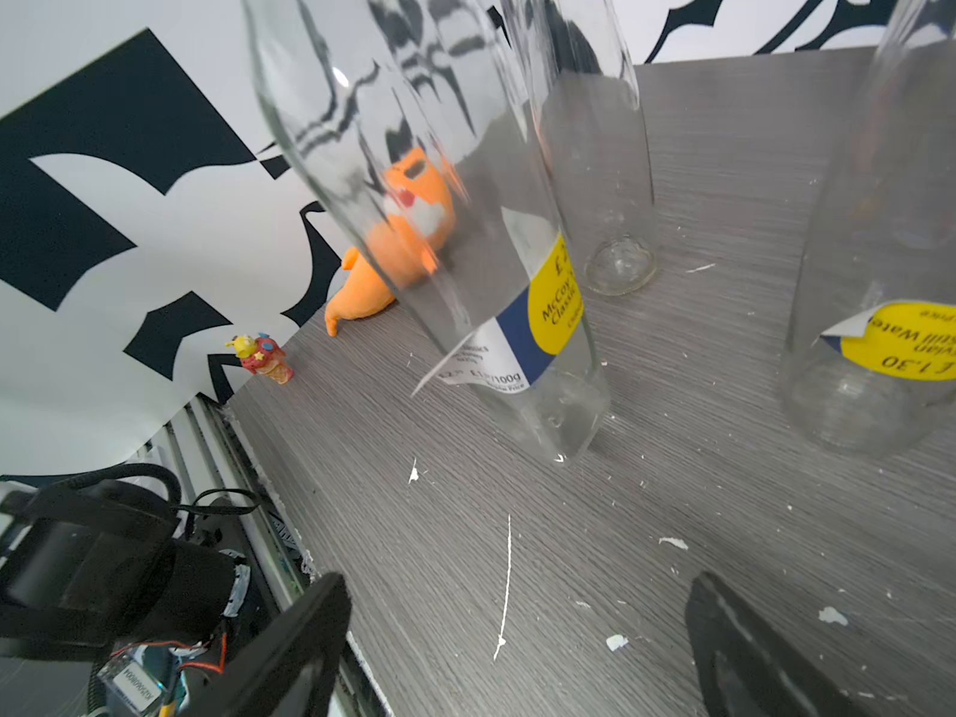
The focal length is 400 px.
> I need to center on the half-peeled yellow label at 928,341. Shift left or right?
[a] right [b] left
a
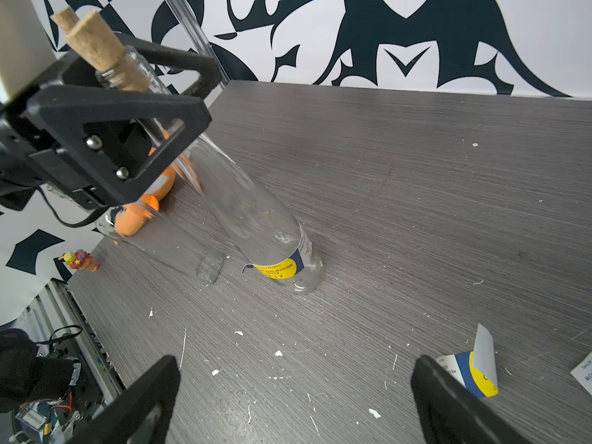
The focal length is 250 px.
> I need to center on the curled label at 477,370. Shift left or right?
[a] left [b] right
b
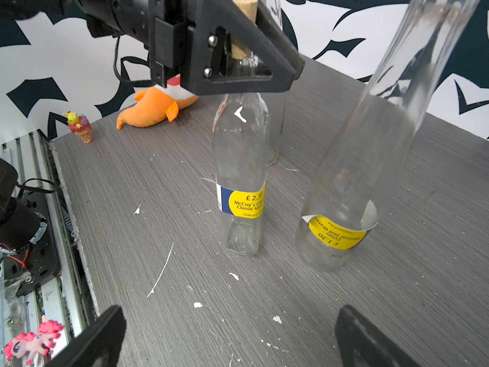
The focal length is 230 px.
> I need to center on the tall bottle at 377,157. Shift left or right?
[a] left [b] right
b
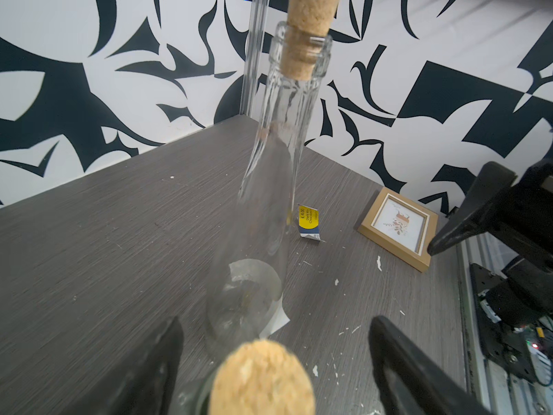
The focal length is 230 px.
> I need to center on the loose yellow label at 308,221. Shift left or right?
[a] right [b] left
a
